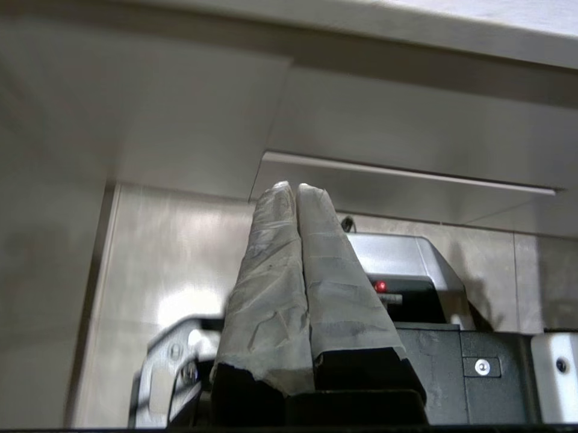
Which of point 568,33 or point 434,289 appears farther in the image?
point 434,289

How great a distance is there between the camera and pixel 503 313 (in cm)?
114.6

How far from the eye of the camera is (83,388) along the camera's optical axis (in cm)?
95.2

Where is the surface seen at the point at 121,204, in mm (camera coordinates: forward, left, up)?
(1022, 444, 32)

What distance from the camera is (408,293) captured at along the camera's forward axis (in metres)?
0.88

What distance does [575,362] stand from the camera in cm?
29.6

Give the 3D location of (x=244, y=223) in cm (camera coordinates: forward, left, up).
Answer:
(107.2, 12.1, -1.9)

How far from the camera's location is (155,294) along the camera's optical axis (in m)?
1.01

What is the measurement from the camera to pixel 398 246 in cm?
88.9

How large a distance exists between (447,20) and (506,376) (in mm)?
283

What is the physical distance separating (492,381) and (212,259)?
0.83 metres

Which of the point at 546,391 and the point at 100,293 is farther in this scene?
the point at 100,293

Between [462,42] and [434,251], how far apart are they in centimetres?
61.1

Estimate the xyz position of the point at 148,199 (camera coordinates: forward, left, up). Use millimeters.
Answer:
(1035, 376, 45)

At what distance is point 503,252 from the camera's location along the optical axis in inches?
46.04

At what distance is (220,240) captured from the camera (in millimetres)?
1058

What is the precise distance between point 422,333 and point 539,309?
3.508ft

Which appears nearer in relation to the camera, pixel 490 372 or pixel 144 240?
pixel 490 372

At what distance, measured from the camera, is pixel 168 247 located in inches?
40.70

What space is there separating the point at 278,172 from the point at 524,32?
0.47 meters

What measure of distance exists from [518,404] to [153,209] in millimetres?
923
